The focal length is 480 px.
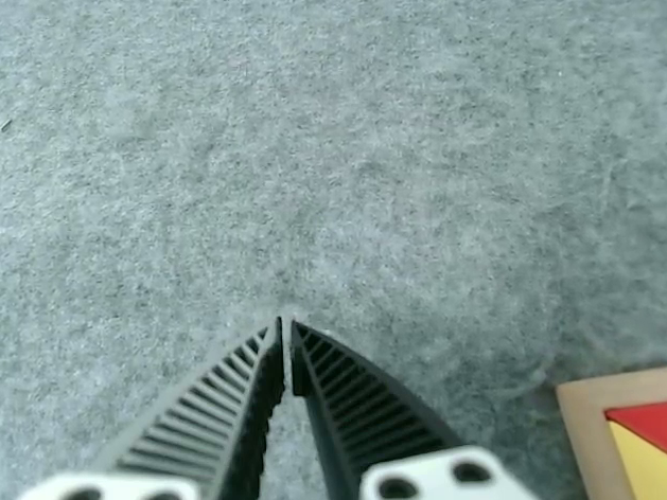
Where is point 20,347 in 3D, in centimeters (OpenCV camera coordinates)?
(-13.0, 4.1, 19.9)

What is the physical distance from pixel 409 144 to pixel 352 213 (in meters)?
0.037

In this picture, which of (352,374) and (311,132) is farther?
(311,132)

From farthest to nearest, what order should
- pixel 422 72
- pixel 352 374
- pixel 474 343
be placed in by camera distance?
pixel 422 72
pixel 474 343
pixel 352 374

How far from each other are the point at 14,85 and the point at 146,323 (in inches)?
7.50

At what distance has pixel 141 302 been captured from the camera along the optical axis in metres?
0.193

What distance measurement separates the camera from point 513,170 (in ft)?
0.582

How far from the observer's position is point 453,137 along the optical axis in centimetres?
19.0

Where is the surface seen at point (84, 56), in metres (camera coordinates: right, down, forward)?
(-0.141, -0.109, 0.273)

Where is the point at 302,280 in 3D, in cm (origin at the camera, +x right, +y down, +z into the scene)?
(-1.2, 1.1, 17.9)

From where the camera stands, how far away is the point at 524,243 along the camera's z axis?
0.540 ft

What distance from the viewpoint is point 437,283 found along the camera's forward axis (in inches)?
6.53

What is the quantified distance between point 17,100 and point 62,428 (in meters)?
0.194

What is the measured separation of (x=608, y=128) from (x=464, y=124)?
50 mm

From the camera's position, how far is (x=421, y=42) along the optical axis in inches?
8.48

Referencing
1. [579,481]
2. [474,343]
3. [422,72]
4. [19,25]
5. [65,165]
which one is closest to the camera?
[579,481]

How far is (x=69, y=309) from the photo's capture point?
0.200 m

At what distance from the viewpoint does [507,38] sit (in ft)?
0.671

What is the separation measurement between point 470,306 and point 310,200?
2.98 inches

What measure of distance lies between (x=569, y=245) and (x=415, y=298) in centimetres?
5.4

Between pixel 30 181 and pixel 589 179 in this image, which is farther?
pixel 30 181

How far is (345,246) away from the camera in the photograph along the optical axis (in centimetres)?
18.1
